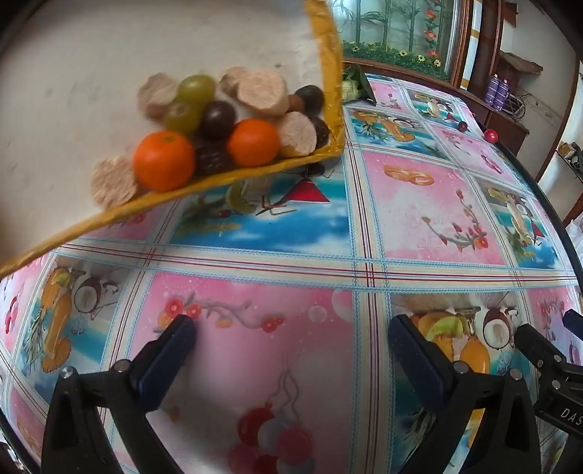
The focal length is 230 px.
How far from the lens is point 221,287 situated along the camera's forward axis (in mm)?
124

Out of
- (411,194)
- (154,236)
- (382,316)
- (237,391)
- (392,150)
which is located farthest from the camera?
(392,150)

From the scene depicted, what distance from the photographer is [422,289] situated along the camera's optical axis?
12.1 cm

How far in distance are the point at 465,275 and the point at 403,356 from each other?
0.286ft

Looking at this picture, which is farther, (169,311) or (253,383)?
(169,311)

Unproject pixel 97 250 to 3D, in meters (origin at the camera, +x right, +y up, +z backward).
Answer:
(-0.158, -0.008, -0.139)

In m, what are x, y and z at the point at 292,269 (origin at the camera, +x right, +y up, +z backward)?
(0.001, -0.019, -0.132)

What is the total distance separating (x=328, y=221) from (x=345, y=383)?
102 mm

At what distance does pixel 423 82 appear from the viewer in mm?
878

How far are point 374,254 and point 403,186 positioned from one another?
85mm

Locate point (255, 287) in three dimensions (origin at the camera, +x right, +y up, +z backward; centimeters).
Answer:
(-2.0, -2.8, -12.4)

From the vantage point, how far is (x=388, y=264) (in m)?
0.133

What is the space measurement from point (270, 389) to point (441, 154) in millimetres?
297

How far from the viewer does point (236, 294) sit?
0.397 feet

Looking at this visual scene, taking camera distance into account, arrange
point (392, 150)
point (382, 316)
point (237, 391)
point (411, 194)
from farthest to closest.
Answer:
point (392, 150) > point (411, 194) > point (382, 316) > point (237, 391)

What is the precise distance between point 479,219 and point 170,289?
0.834 ft

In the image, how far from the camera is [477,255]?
13.6cm

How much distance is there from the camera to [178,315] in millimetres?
100

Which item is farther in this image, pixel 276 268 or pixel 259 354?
pixel 276 268

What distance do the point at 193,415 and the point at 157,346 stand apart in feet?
0.138

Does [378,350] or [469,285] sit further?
[469,285]

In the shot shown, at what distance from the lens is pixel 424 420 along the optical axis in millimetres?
73

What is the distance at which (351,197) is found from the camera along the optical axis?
0.559ft
